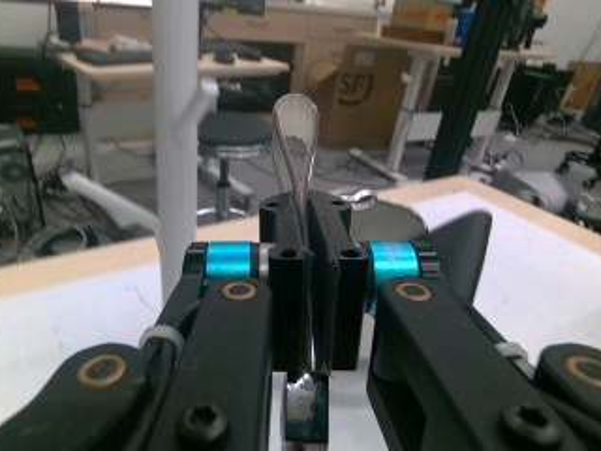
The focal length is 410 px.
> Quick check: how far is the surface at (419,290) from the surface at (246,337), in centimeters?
Straight line: 3 centimetres.
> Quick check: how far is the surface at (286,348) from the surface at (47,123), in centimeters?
Straight line: 272 centimetres.
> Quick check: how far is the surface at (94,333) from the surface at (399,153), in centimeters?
Straight line: 230 centimetres.
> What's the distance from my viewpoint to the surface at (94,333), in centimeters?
Estimated at 31 centimetres.
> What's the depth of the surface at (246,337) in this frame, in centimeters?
About 6 centimetres from the camera.
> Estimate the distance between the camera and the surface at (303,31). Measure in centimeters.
It's 257 centimetres away.
